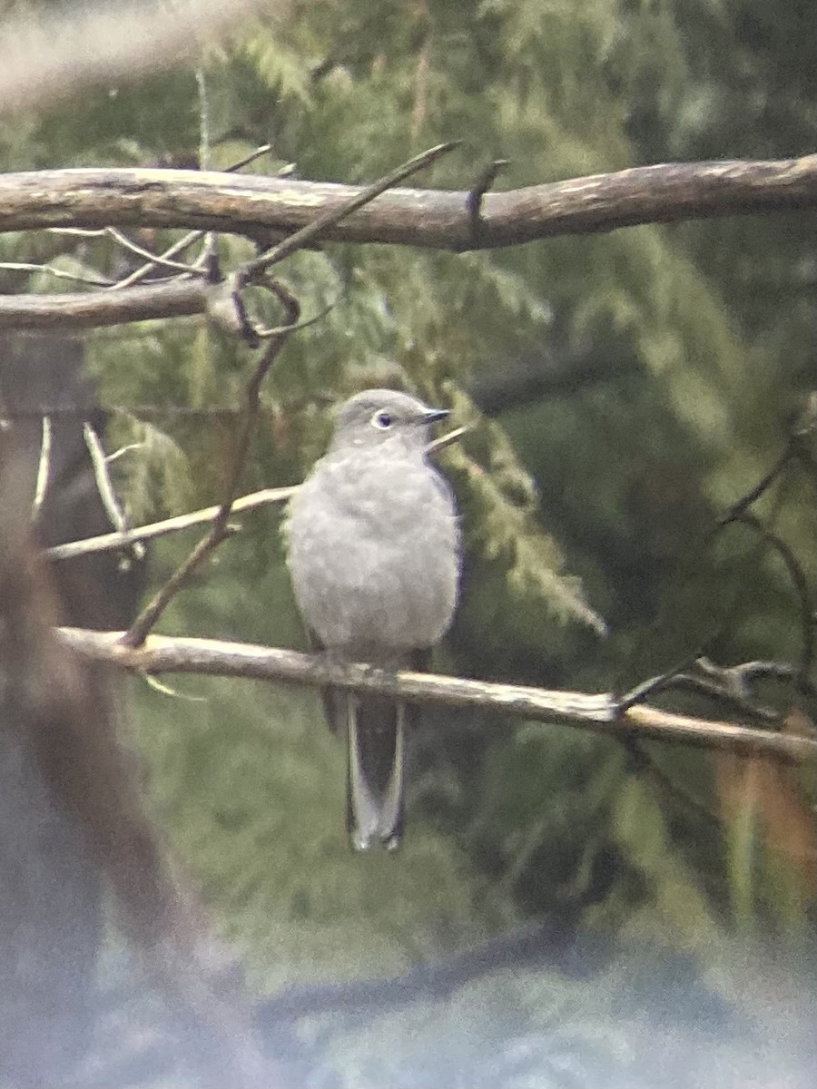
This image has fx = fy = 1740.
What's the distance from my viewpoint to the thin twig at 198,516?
73.7 centimetres
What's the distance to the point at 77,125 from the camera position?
73.0 centimetres
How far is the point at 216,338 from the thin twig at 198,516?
7.6 centimetres
